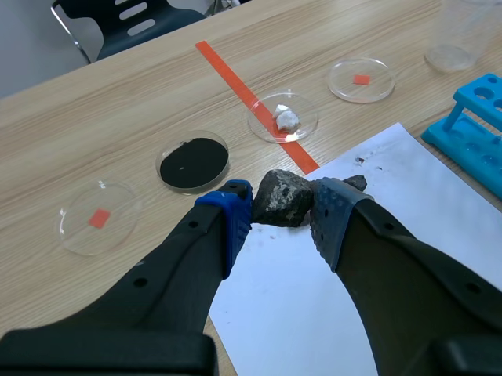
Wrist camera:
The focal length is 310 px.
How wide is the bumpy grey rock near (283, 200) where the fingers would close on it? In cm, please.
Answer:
The bumpy grey rock near (283, 200) is approximately 2.4 centimeters in width.
